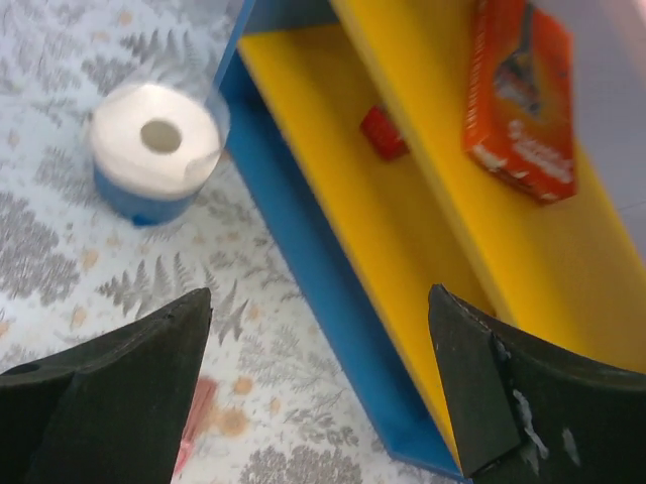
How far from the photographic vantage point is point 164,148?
36.4 centimetres

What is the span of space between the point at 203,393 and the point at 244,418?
0.181 feet

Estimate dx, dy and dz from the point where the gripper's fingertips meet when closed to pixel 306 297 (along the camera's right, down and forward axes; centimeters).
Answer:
(-2.0, 4.6, 35.4)

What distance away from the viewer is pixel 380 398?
509mm

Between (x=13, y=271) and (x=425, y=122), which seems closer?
(x=425, y=122)

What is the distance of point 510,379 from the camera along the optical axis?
3.32 inches

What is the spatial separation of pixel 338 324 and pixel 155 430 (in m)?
0.416

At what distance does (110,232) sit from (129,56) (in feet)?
0.727

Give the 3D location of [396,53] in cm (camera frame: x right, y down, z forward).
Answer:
(5.2, -13.7, 28.1)

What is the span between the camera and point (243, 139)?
1.664 ft

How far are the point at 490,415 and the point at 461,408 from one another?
0.80 inches

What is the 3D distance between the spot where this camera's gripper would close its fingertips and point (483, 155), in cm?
19.1

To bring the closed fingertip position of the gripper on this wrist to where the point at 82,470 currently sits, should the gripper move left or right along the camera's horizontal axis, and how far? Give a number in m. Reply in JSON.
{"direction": "left", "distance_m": 0.043}

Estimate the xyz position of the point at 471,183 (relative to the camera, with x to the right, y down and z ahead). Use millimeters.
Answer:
(106, -45, 283)

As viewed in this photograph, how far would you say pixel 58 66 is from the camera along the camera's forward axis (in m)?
0.432

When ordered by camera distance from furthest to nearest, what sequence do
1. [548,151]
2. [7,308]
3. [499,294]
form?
[7,308]
[548,151]
[499,294]

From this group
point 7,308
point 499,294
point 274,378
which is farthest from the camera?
point 274,378

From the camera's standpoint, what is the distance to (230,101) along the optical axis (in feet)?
1.642

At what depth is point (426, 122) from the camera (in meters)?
0.277

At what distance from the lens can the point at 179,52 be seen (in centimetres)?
50.6

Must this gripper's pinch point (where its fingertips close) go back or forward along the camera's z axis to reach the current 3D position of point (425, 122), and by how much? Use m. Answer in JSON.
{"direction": "forward", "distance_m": 0.127}

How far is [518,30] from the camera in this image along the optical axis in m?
0.328

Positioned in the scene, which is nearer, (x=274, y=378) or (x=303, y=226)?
(x=274, y=378)

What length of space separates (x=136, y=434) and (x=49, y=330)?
357 millimetres

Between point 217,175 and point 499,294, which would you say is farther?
point 217,175

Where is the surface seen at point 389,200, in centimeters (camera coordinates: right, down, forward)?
(7.0, -4.9, 42.1)

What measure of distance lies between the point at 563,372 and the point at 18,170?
1.582 ft
